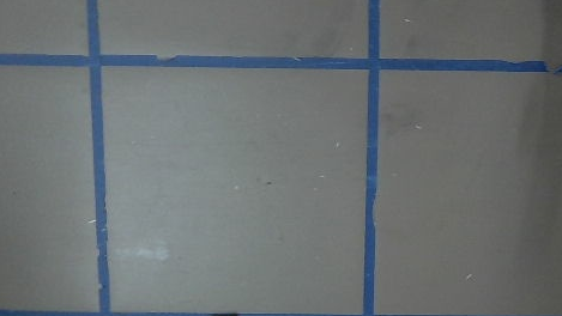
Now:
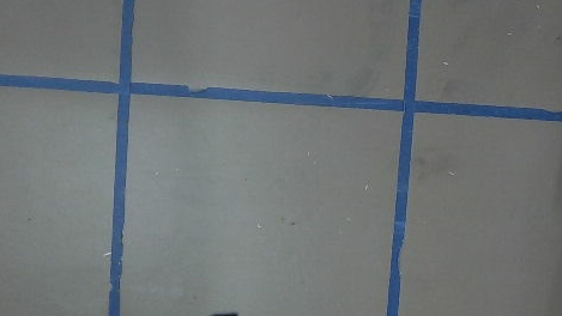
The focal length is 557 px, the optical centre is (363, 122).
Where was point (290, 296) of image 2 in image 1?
[270, 252]
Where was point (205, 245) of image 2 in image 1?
[185, 209]
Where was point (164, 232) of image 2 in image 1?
[145, 198]
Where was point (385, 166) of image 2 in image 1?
[354, 124]
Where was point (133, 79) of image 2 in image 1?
[102, 51]
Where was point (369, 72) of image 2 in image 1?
[333, 32]
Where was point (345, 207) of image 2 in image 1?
[318, 165]
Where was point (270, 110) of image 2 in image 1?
[239, 75]
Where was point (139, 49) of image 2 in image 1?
[106, 22]
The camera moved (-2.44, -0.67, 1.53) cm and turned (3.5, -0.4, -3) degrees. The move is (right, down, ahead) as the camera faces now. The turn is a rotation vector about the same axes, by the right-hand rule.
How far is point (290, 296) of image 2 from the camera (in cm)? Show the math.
Same point in image 1: (270, 252)
Lens distortion: small
Without the rotation = (270, 252) rotated by (-3.5, 0.4, 3) degrees = (265, 283)
Parallax in x = 265 - 290 = -25 px
Pixels from centre = 265 - 363 = -98 px
Depth = (focal length * move right - pixels from centre * move ahead) / parallax = (557 * (-2.44) - (-98) * 1.53) / (-25) = (-1359.08 - (-149.94)) / (-25) = -1209.14 / (-25) = 48.4 cm
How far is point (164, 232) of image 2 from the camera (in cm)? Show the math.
Same point in image 1: (145, 198)
Lens distortion: small
Without the rotation = (145, 198) rotated by (-3.5, 0.4, 3) degrees = (143, 221)
Parallax in x = 143 - 164 = -21 px
Pixels from centre = 143 - 363 = -220 px
Depth = (focal length * move right - pixels from centre * move ahead) / parallax = (557 * (-2.44) - (-220) * 1.53) / (-21) = (-1359.08 - (-336.6)) / (-21) = -1022.48 / (-21) = 48.7 cm
